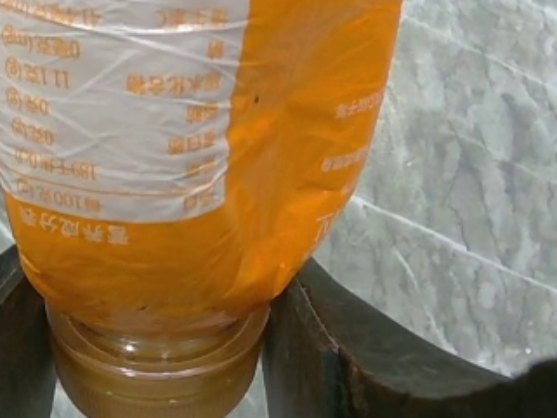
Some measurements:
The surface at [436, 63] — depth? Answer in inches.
approximately 11.4 inches
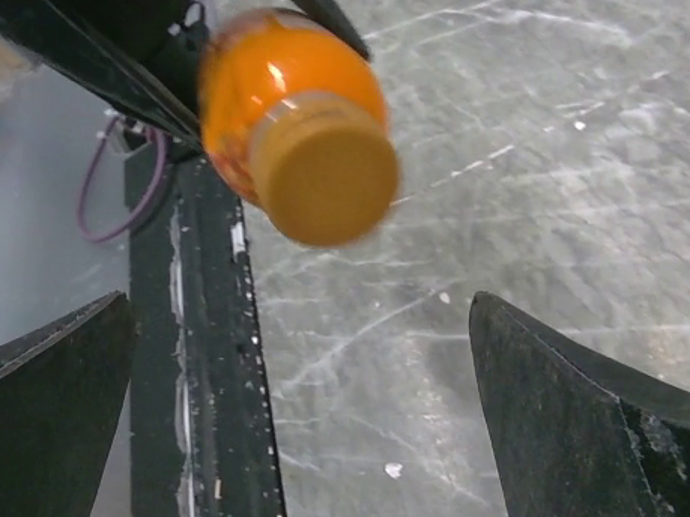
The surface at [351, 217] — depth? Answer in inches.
approximately 6.5 inches
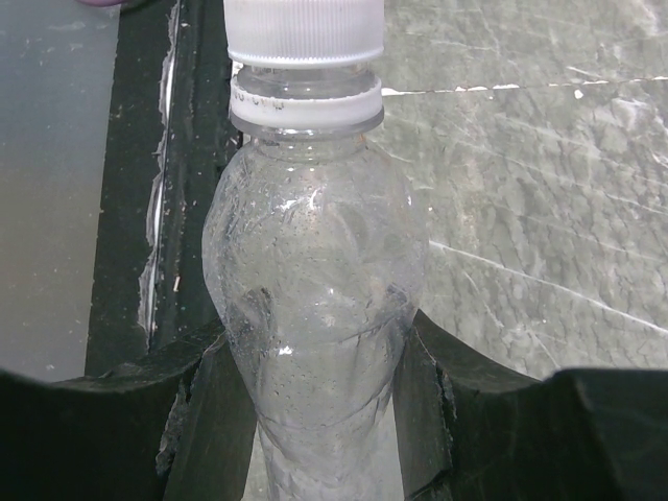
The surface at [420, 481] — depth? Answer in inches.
approximately 3.3 inches
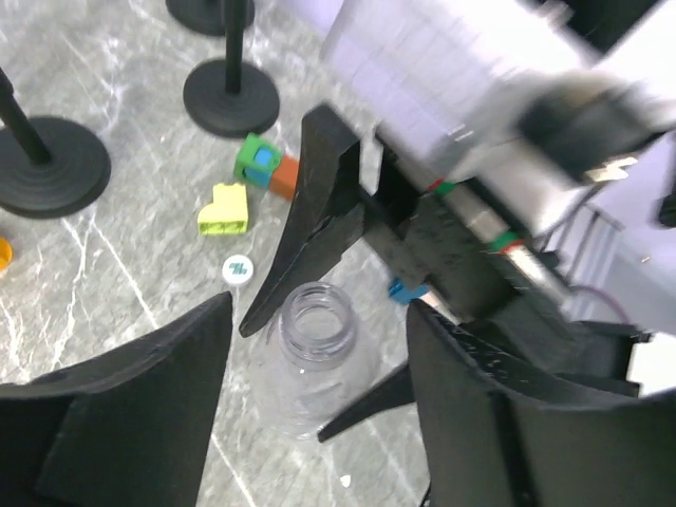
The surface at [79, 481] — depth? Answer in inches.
approximately 2.5 inches
